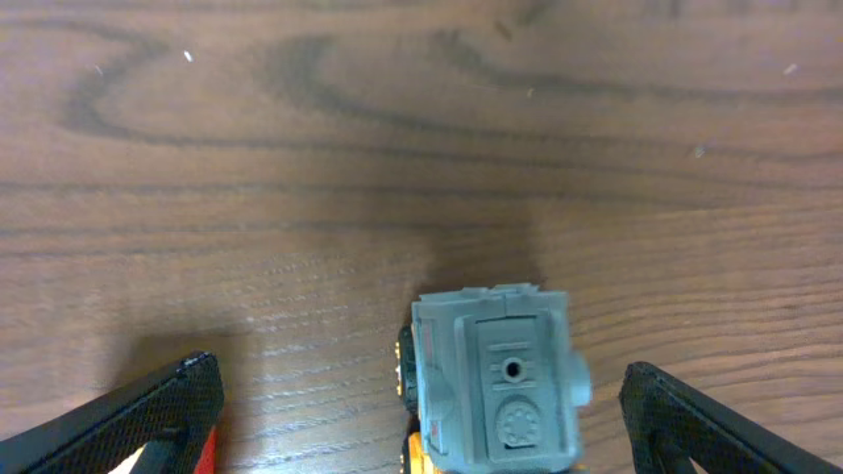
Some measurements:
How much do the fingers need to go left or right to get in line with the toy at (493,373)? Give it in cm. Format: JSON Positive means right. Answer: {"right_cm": 2.1}
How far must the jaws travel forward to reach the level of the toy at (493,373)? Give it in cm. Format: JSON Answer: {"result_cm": 2.0}
